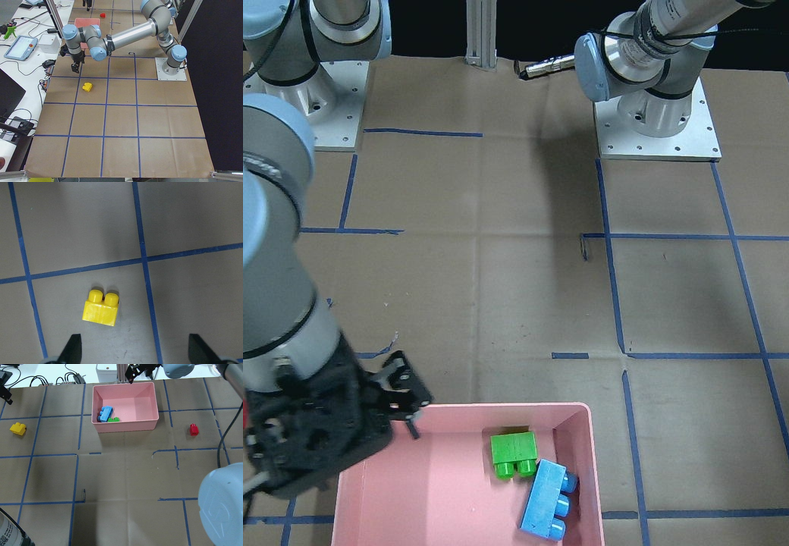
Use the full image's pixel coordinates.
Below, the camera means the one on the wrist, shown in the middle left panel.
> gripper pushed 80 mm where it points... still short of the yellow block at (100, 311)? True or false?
true
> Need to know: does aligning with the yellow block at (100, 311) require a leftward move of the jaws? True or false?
true
